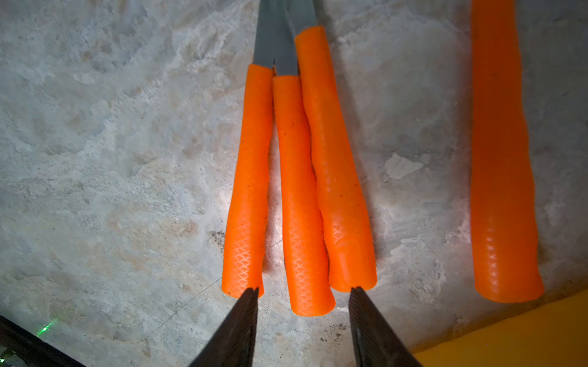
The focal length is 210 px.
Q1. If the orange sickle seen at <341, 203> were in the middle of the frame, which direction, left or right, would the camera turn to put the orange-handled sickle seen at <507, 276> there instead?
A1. right

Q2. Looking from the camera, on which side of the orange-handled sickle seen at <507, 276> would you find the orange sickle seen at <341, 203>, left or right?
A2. left

